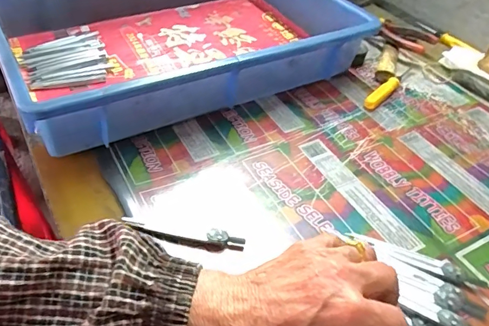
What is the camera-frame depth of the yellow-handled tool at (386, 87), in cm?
54.0
